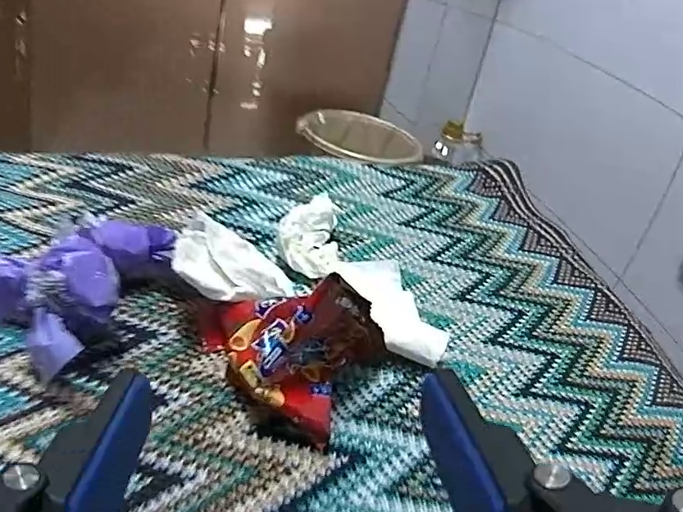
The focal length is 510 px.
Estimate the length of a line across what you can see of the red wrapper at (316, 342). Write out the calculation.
True size ~ 6.9 cm
Edges: (243, 393), (367, 307)
Size in the image = sqrt((367 - 243)**2 + (393 - 307)**2) = 151 px
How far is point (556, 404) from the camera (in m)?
0.257
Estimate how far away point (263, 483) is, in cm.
19.5
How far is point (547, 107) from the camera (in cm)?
90.0
